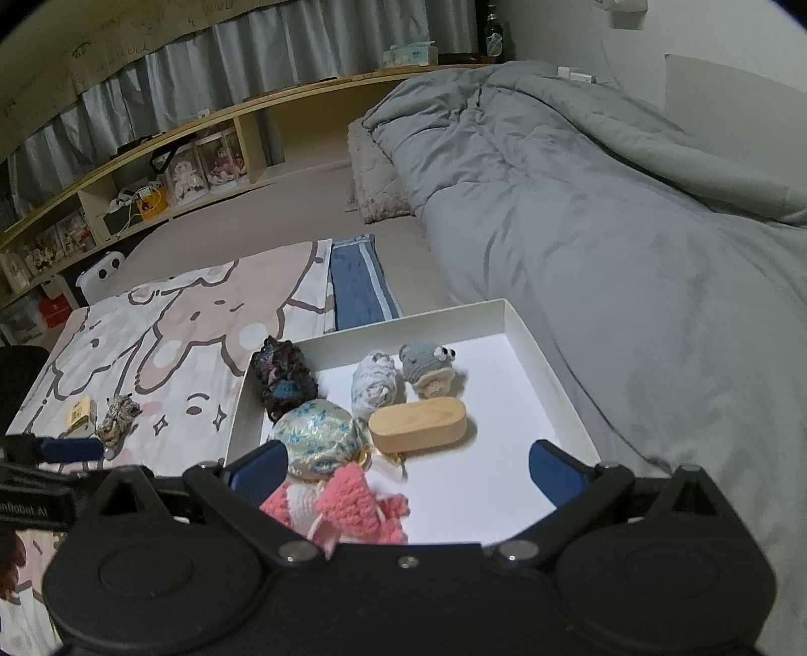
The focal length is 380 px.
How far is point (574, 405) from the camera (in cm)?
30.8
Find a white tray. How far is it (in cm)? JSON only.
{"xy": [474, 490], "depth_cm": 31.0}
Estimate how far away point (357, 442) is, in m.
0.338
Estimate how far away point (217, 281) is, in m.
0.665
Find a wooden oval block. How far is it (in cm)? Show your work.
Pixel: (433, 422)
Edges: (370, 433), (466, 417)
Span in the image = √((466 - 370)² + (433 - 417)²) = 97 px
Physical span ≈ 8.8 cm
Depth = focal length × physical span / span in the image = 380 × 8.8 / 97 = 34.5 cm
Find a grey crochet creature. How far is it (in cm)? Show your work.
Pixel: (427, 361)
Edges: (402, 370), (454, 370)
Span in the image = 454 - 402 = 52 px
Physical span ≈ 5.3 cm
Depth = focal length × physical span / span in the image = 380 × 5.3 / 52 = 38.7 cm
